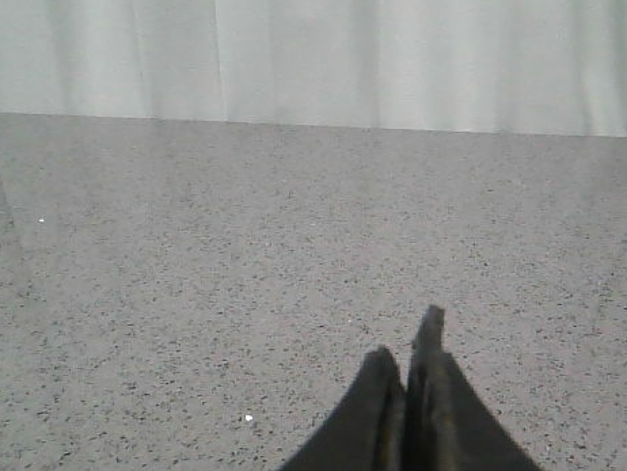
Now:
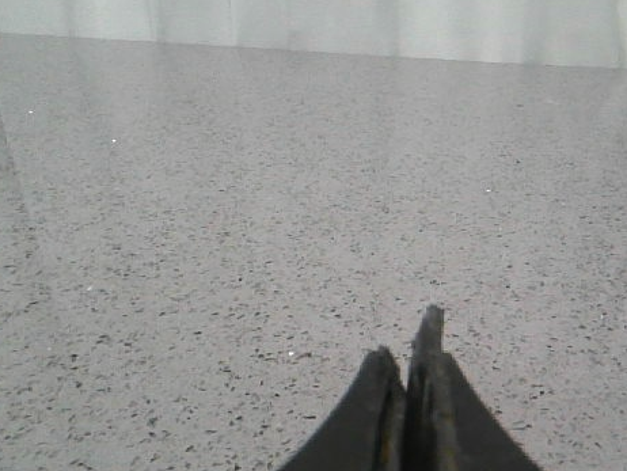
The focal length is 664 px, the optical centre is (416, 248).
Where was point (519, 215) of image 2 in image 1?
[483, 330]
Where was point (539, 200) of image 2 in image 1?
[502, 311]
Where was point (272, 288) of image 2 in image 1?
[267, 428]
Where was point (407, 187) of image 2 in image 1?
[386, 300]
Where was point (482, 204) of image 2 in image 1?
[451, 318]
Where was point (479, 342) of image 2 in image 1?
out of view
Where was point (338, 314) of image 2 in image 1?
hidden
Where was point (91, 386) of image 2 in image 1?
out of view
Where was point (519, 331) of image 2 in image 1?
hidden
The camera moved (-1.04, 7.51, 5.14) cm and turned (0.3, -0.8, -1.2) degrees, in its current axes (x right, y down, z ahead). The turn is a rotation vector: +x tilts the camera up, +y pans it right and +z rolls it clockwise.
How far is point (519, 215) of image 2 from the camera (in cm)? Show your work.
Same point in image 1: (483, 330)
Lens distortion: small
Corrected for the turn = (483, 330) rotated by (-0.3, 0.8, 1.2) degrees = (491, 335)
Disparity in y = 335 - 215 = 120 px
Pixels from centre = 335 - 248 = 87 px
Depth = (focal length × move down - pixels from centre × move ahead) / disparity = (664 × 7.51 - 87 × 5.14) / 120 = (4986.64 - 447.18) / 120 = 4539.46 / 120 = 37.8 cm
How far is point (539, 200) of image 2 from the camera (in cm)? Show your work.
Same point in image 1: (502, 311)
Lens distortion: small
Corrected for the turn = (502, 311) rotated by (-0.3, 0.8, 1.2) degrees = (510, 317)
Disparity in y = 317 - 200 = 117 px
Pixels from centre = 317 - 248 = 69 px
Depth = (focal length × move down - pixels from centre × move ahead) / disparity = (664 × 7.51 - 69 × 5.14) / 117 = (4986.64 - 354.66) / 117 = 4631.98 / 117 = 39.6 cm
